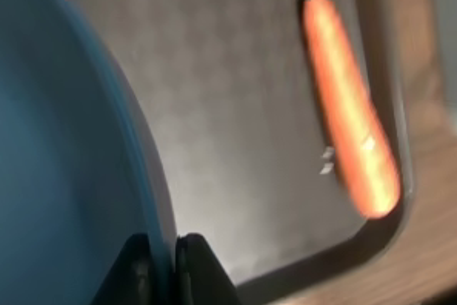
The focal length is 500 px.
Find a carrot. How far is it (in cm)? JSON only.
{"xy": [370, 174], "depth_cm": 28.8}
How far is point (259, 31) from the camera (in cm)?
28.5
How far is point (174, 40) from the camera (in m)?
0.272
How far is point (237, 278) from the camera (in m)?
0.306
